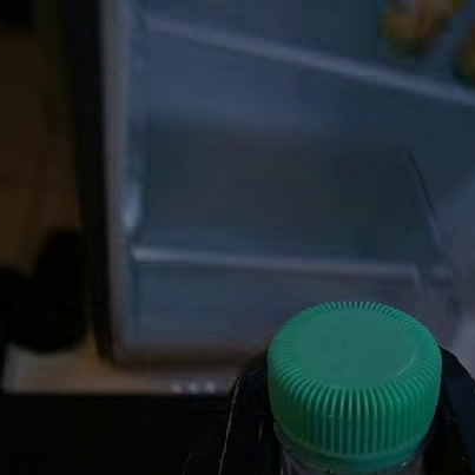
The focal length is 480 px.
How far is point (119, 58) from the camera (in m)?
0.37
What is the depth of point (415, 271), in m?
0.66
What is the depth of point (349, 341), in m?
0.08
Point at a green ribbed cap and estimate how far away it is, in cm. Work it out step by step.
Pixel: (353, 365)
Edges: (269, 387), (439, 387)
Apparent size = 439 - 269 = 170 px
Actual size: about 2.6 cm
Depth = focal length * actual size / apparent size = 480 * 2.6 / 170 = 7.3 cm
